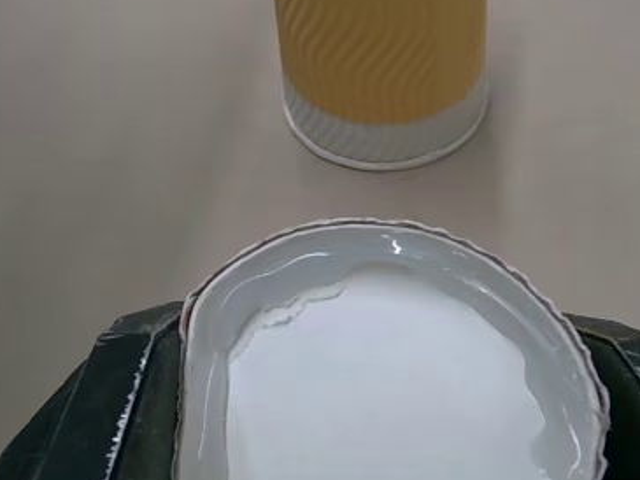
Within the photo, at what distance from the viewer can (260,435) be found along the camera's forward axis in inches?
3.38

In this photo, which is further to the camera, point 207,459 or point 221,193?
point 221,193

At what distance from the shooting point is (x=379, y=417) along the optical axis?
8.6 cm

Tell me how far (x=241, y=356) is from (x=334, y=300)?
0.048ft

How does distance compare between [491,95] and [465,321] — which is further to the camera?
[491,95]

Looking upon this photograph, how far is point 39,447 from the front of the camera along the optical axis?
63 millimetres

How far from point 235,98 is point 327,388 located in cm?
17.8

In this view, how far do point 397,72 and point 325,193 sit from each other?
0.045 meters

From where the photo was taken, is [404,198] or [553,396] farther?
[404,198]

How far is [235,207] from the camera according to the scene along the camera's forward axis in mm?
223

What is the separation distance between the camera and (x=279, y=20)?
0.202 meters

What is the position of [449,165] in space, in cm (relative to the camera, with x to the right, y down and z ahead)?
(4.1, -2.4, 22.4)

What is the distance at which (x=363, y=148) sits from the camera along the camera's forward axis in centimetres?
21.2

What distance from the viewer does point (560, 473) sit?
0.075 meters

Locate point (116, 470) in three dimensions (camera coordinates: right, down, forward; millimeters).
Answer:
(-18, 21, 60)

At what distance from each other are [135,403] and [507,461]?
0.043 meters

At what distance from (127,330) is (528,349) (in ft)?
0.167

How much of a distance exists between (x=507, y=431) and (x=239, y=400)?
0.111ft

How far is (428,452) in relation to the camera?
8.3cm

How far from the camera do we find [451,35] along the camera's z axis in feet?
0.636

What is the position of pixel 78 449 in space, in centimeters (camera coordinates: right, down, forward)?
(-2.2, 1.9, 6.3)
